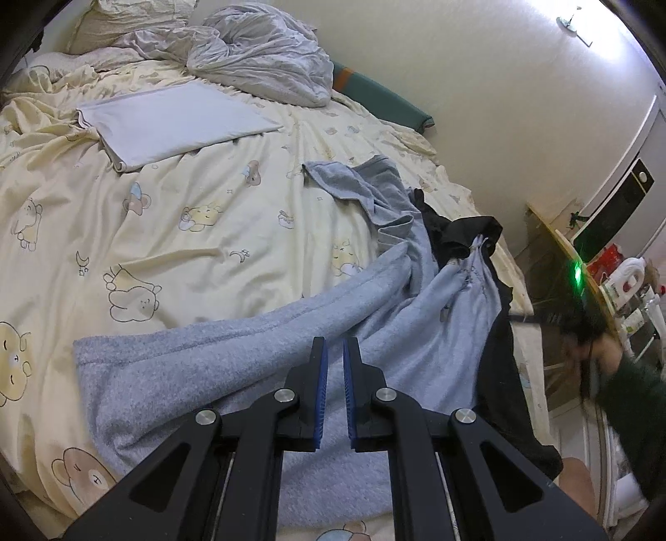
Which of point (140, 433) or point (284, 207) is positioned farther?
point (284, 207)

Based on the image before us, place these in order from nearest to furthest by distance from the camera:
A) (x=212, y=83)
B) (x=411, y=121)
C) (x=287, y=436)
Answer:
(x=287, y=436) → (x=212, y=83) → (x=411, y=121)

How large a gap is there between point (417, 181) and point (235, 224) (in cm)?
62.8

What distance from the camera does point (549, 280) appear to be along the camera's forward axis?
102.5 centimetres

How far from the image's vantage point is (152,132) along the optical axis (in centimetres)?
27.2

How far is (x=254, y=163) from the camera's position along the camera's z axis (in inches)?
13.80

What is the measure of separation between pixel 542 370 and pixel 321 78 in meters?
1.247

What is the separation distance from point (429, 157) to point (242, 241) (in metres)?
1.093

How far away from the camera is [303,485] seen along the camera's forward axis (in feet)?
0.424

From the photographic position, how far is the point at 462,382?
26.8 centimetres

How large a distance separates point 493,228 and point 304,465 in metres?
0.660

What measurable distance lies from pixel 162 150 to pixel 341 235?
280mm

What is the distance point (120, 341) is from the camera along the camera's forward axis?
0.389ft

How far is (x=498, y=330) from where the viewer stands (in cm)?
35.3

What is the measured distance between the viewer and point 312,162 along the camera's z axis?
40.5 centimetres

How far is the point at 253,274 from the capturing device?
0.222 meters

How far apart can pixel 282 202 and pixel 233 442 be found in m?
0.299

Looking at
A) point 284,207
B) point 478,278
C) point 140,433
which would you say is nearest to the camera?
point 140,433

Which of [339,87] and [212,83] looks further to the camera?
[339,87]

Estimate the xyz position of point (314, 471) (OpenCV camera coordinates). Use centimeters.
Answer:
(-1.3, 13.2, 14.0)

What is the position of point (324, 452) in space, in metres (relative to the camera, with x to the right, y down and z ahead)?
(-0.007, 0.122, 0.152)

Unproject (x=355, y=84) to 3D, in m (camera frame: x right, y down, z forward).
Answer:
(0.111, -0.998, 1.041)
